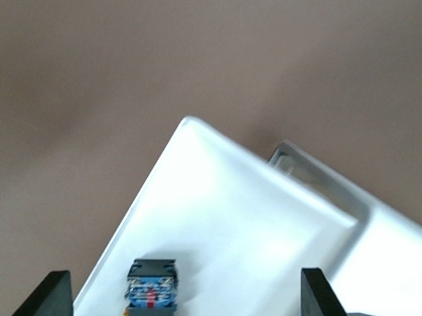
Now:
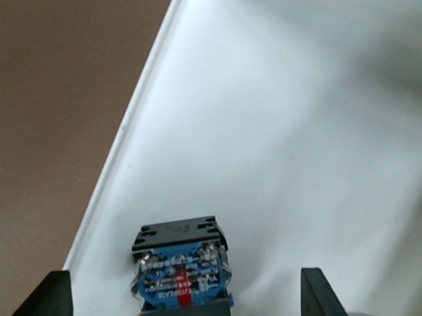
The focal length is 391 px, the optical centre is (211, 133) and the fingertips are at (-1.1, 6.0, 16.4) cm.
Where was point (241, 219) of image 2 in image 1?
[188, 264]
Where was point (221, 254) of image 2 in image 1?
[172, 284]
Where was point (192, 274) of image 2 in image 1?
[156, 292]
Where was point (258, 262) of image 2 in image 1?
[194, 288]
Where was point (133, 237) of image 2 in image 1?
[129, 265]
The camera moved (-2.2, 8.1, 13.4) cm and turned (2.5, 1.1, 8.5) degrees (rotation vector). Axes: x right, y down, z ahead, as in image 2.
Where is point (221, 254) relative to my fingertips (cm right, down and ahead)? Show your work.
Match in image 1: (172, 284)
Lens distortion: small
Corrected for the turn = (172, 284) rotated by (-2.5, -1.1, -8.5) degrees = (188, 309)
Parallax in y = 309 - 254 = 55 px
Pixels from centre = 309 - 133 = 176 px
Depth = (focal length * move down - pixels from centre * move ahead) / parallax = (391 * 8.1 - 176 * 13.4) / 55 = (3167.1 - 2358.4) / 55 = 808.7 / 55 = 14.7 cm
Right of the camera = (x - centre x) * depth / focal length = (221 - 211) * 14.7 / 391 = 0.4 cm
Down from the camera = (y - centre y) * depth / focal length = (254 - 133) * 14.7 / 391 = 4.5 cm
From the fingertips = (right, down, depth) - fingertips = (0.4, 4.5, 14.7) - (-1.1, 6.0, 16.4) = (1.5, -1.5, -1.7) cm
Between the fingers? maybe
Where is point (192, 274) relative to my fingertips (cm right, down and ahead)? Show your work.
Match in image 1: (156, 292)
Lens distortion: small
Corrected for the turn = (156, 292) rotated by (-2.5, -1.1, -8.5) degrees = (173, 320)
Parallax in y = 320 - 274 = 46 px
Pixels from centre = 320 - 133 = 187 px
Depth = (focal length * move down - pixels from centre * move ahead) / parallax = (391 * 8.1 - 187 * 13.4) / 46 = (3167.1 - 2505.8) / 46 = 661.3 / 46 = 14.4 cm
Right of the camera = (x - centre x) * depth / focal length = (192 - 211) * 14.4 / 391 = -0.7 cm
Down from the camera = (y - centre y) * depth / focal length = (274 - 133) * 14.4 / 391 = 5.2 cm
From the fingertips = (right, down, depth) - fingertips = (-0.7, 5.2, 14.4) - (-1.1, 6.0, 16.4) = (0.4, -0.8, -2.0) cm
Between the fingers? maybe
